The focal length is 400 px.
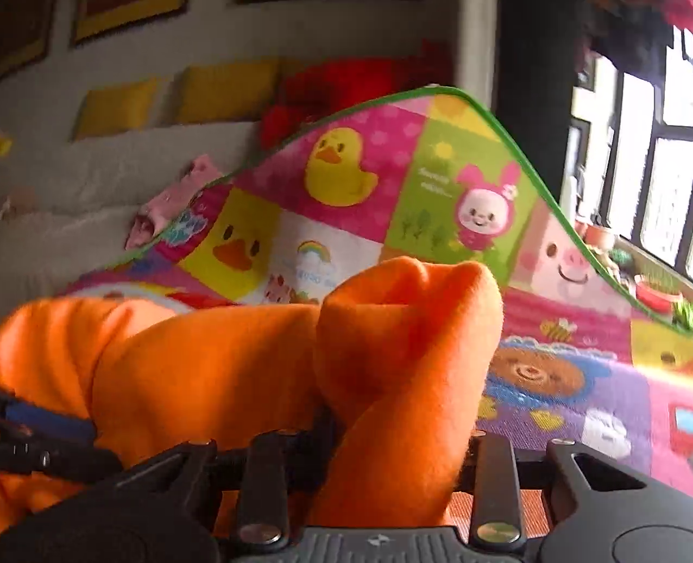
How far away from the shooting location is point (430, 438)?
3.21 inches

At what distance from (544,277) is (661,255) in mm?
2747

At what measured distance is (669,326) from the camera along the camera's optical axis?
44.2cm

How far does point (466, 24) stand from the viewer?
0.809 meters

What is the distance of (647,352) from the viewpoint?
41.0cm

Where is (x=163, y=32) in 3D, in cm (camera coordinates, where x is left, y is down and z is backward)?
(78.6, -105.4, -133.7)

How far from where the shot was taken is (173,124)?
135.6 cm

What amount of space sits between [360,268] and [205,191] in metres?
0.430

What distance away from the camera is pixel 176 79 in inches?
54.69

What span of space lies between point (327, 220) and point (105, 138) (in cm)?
131.5

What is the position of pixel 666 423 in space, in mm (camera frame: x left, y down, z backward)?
(-241, 103, -220)

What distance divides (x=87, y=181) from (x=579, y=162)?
3.824m

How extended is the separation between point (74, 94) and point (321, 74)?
1331mm

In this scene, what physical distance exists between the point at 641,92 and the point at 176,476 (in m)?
3.845

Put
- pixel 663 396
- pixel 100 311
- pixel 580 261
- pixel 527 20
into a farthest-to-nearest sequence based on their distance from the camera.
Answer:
pixel 527 20, pixel 580 261, pixel 663 396, pixel 100 311

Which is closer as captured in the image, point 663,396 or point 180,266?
point 663,396

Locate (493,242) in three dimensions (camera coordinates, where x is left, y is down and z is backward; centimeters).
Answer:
(-21.5, -6.0, -56.5)

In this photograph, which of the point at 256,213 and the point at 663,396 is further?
the point at 256,213

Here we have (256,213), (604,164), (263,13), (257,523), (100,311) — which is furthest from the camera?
(604,164)

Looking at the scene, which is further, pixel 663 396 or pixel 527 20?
pixel 527 20

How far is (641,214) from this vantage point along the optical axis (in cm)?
264.0

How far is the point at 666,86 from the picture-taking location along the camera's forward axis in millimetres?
2057

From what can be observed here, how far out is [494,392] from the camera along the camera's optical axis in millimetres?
270
